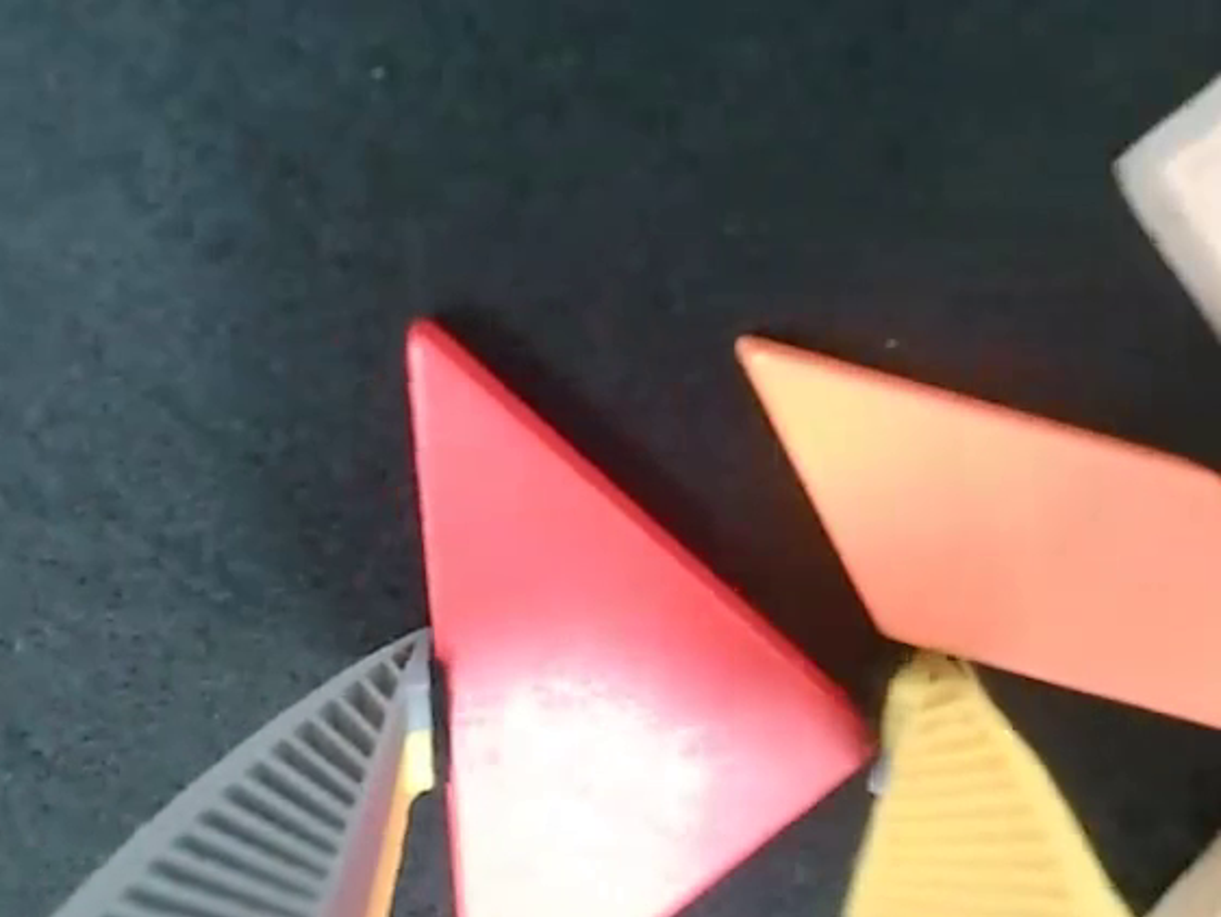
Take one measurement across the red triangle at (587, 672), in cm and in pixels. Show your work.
True size ~ 4.1 cm
Opposite edges: (445, 685), (798, 653)
Size in pixels = sqrt((798 - 445)**2 + (685 - 653)**2) = 354 px
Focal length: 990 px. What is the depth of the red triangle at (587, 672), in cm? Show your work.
Depth = focal length * true size / size in pixels = 990 * 4.1 / 354 = 11.5 cm
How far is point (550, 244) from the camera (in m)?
0.097
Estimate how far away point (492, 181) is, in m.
0.095
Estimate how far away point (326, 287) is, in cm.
10.1
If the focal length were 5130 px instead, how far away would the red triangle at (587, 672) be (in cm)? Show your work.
Depth = focal length * true size / size in pixels = 5130 * 4.1 / 354 = 59.4 cm
